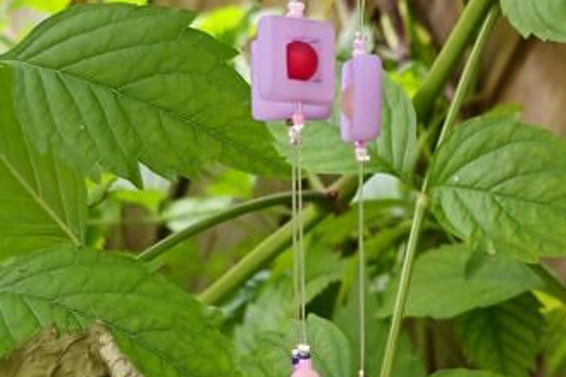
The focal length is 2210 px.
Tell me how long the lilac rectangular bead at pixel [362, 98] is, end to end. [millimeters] 19 mm.
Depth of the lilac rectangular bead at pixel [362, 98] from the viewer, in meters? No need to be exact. 0.49 m.
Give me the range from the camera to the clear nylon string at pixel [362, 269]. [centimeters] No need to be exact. 48 cm.
